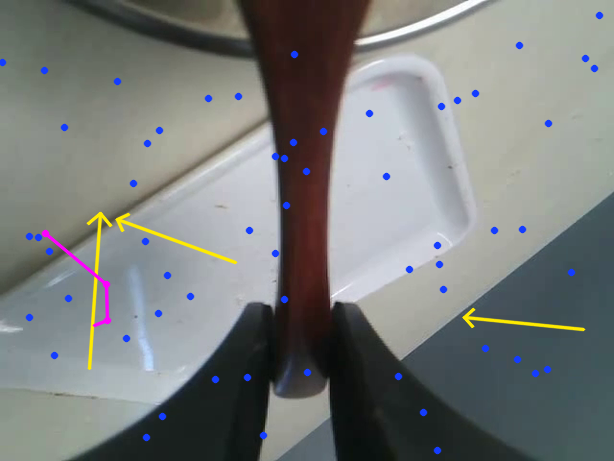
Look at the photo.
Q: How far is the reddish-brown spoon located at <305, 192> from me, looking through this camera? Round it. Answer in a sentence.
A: It's 9 cm away.
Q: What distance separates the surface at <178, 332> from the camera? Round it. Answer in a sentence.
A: It's about 28 cm away.
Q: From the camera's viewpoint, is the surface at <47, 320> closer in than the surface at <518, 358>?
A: Yes.
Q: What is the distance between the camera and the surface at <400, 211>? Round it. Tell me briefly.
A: Depth: 27 cm.
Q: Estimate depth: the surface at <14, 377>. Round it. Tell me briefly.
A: Roughly 25 cm from the viewpoint.
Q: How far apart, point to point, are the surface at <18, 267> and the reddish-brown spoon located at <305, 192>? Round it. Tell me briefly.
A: approx 16 cm
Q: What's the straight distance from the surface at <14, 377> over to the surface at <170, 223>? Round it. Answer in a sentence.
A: They're about 13 cm apart.
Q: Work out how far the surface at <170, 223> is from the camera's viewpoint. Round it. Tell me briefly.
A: Approximately 20 cm.
